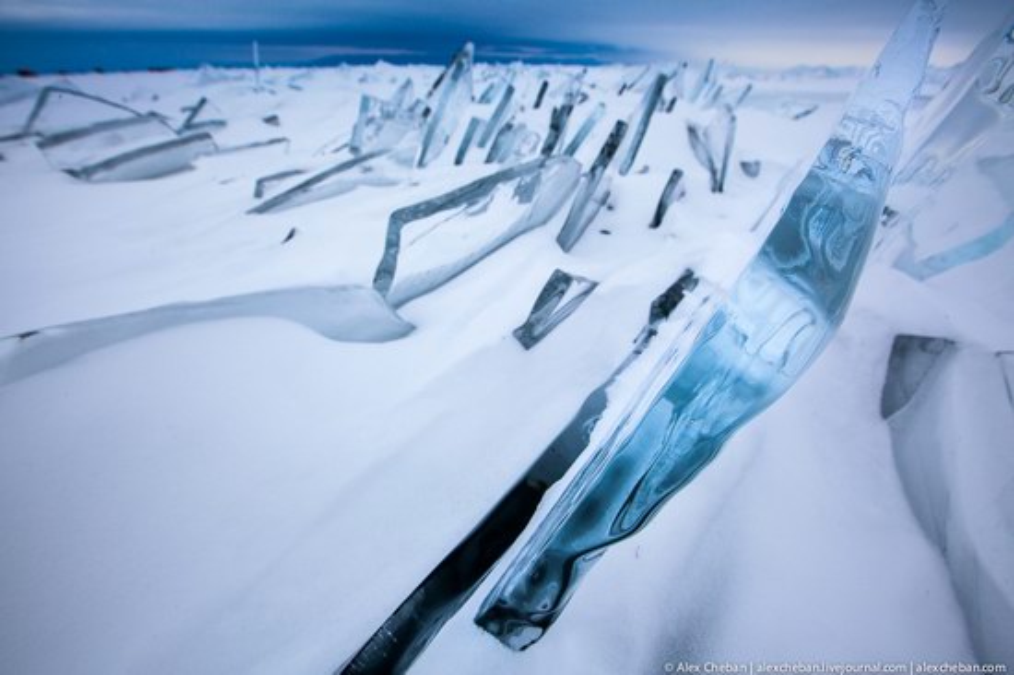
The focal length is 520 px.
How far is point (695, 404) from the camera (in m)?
0.56
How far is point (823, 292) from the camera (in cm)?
53.9
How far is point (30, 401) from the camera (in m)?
0.81
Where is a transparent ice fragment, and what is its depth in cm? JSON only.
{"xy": [469, 225], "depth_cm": 144.4}
